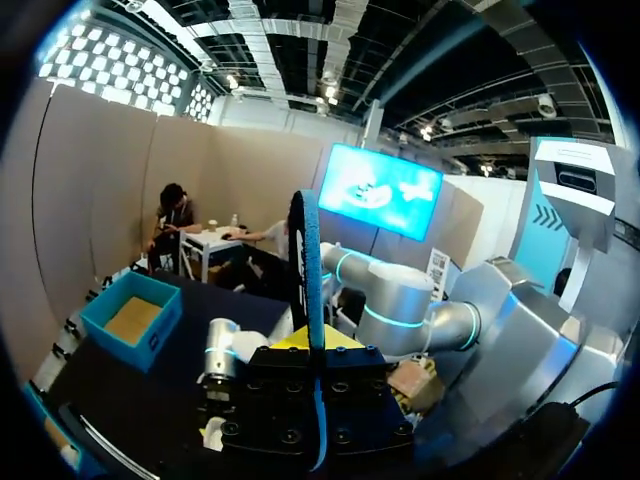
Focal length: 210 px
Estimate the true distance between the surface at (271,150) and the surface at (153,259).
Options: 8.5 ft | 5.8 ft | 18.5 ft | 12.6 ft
5.8 ft
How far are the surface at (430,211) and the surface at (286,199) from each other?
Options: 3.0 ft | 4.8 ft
4.8 ft
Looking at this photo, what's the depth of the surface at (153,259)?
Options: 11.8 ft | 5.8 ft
5.8 ft
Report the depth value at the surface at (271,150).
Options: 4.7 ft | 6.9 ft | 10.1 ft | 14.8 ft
6.9 ft
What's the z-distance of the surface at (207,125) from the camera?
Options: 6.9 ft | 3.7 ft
6.9 ft
